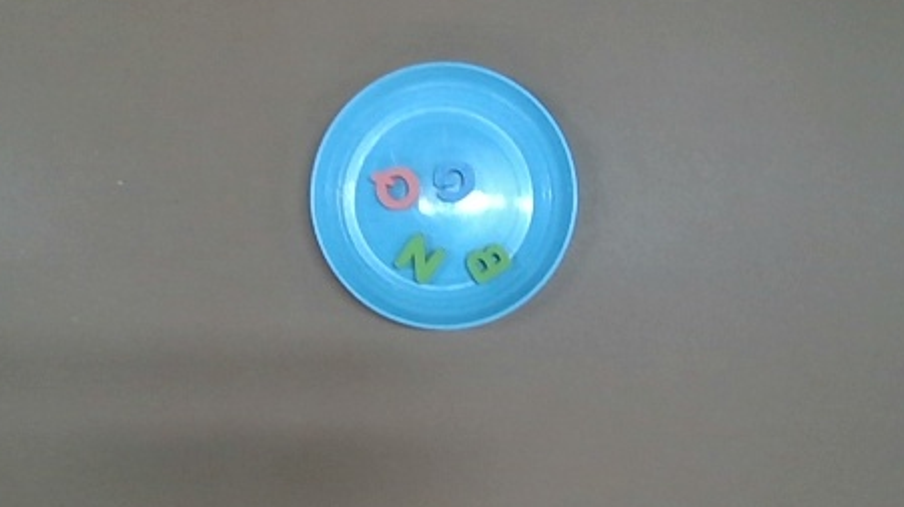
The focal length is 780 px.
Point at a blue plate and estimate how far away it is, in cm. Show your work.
Position in the image: (530, 143)
Endpoints: (309, 196), (576, 196)
Span in the image = 576 - 309 = 267 px
Actual span ≈ 19.9 cm
Depth = focal length · actual span / span in the image = 780 · 19.9 / 267 = 58.1 cm
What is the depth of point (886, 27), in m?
0.590
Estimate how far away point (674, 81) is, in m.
0.594
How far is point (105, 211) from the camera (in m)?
0.606
